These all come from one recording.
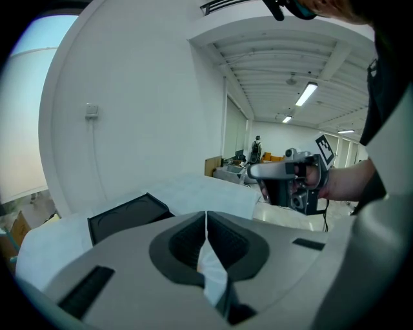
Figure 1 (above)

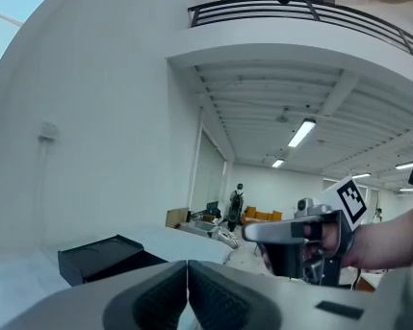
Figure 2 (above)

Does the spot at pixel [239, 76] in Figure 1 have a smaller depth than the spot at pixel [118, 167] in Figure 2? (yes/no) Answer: no
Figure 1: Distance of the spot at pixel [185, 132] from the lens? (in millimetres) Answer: 1111
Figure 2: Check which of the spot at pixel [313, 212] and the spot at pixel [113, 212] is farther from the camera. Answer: spot at pixel [113, 212]
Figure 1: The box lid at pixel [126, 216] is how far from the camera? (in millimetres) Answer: 232
